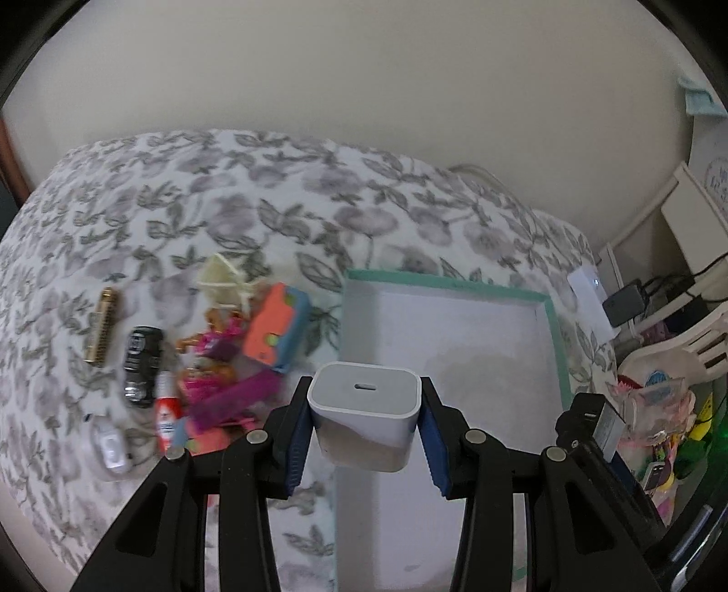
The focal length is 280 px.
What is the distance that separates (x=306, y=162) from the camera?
33.7cm

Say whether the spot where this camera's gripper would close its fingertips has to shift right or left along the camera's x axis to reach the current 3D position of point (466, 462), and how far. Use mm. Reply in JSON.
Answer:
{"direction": "right", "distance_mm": 30}

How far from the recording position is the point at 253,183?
307mm

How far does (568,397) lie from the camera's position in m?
0.22

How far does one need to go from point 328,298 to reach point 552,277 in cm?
30.8

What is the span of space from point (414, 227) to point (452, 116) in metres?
0.21

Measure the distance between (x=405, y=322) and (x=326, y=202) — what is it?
167 millimetres

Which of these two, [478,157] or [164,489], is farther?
[478,157]

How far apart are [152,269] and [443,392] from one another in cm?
32.1

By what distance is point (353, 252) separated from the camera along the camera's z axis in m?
0.28

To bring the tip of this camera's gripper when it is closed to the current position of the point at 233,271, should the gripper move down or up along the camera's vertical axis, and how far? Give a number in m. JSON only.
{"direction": "up", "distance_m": 0.068}

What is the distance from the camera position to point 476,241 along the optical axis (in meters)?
0.32

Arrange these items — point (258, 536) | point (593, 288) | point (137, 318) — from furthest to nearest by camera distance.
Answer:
point (593, 288), point (137, 318), point (258, 536)

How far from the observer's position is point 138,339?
183 mm

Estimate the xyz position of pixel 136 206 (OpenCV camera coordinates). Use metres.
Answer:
(-0.313, -0.148, 0.271)

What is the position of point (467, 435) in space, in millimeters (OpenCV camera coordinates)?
(32, 37, 75)

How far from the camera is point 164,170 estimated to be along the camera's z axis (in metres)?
0.30

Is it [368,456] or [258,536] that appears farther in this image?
[368,456]

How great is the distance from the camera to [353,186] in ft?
1.07

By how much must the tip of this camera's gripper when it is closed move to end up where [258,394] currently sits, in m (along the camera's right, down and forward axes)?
(-0.080, 0.028, 0.068)

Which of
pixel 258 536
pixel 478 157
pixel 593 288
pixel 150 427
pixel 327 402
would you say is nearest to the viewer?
pixel 258 536

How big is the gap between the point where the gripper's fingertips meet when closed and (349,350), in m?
0.11

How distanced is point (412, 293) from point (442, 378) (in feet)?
0.28

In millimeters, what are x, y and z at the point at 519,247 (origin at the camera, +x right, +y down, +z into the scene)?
(215, -90, 334)

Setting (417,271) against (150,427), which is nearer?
(150,427)

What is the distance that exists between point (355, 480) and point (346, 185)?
322 millimetres

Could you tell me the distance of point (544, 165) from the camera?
347 mm
